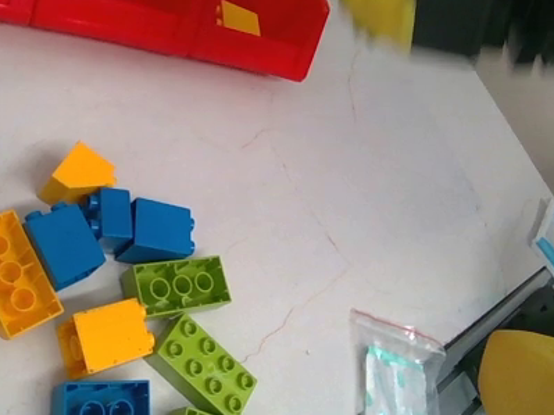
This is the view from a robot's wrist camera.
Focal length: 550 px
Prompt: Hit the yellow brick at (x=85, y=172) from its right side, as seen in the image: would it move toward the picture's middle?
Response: No.

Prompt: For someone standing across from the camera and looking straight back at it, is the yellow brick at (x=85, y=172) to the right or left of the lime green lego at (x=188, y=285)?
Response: Right.

